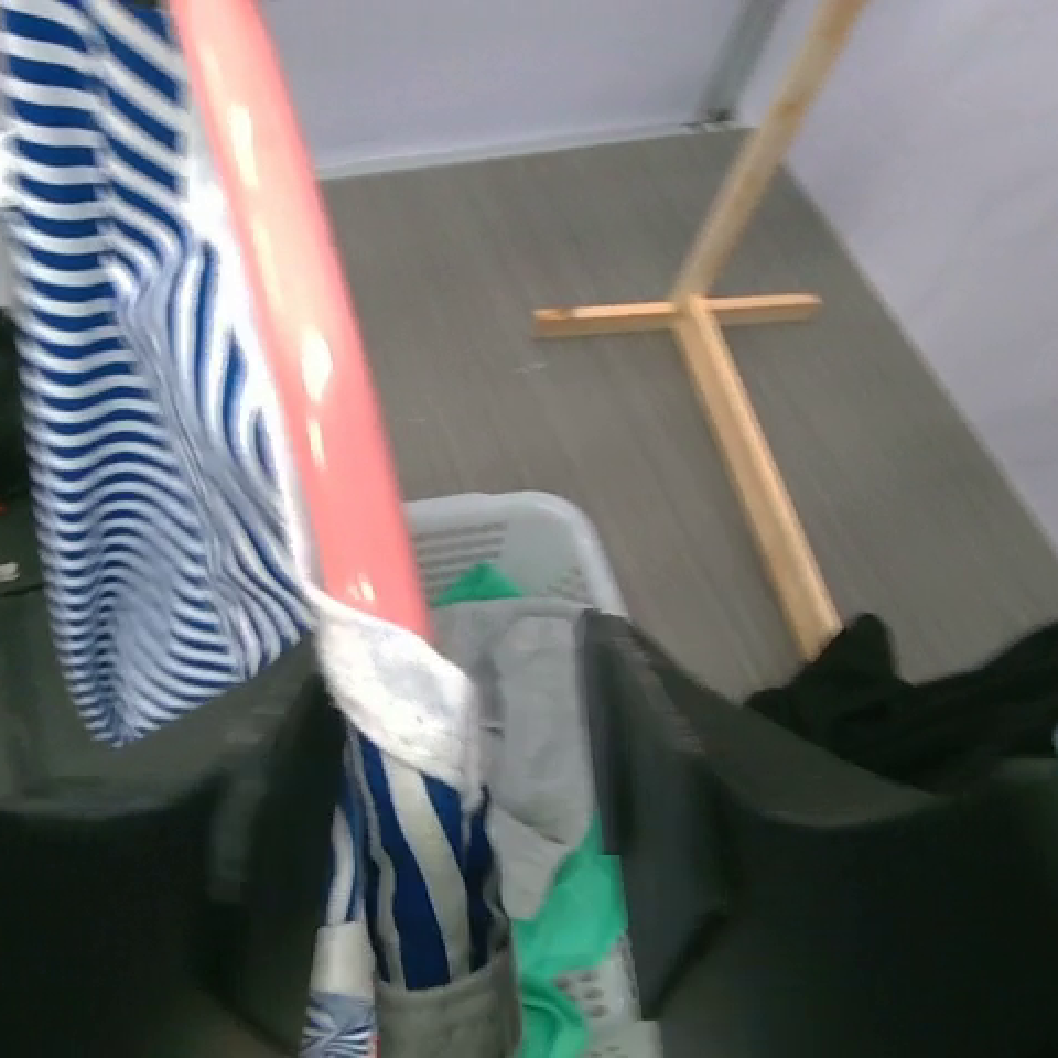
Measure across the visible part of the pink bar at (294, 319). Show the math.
Actual span ≈ 1.1 cm
Edge pixels: (260, 328), (350, 305)
Span in the image = sqrt((350 - 260)^2 + (328 - 305)^2) = 93 px
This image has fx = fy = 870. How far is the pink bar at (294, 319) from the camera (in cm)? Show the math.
Distance from the camera = focal length * actual span / span in the image = 870 * 1.1 / 93 = 10.3 cm
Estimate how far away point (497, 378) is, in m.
0.715
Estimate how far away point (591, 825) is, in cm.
44.3
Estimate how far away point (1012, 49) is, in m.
0.664
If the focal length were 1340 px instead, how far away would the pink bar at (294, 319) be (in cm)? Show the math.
Distance from the camera = focal length * actual span / span in the image = 1340 * 1.1 / 93 = 15.8 cm
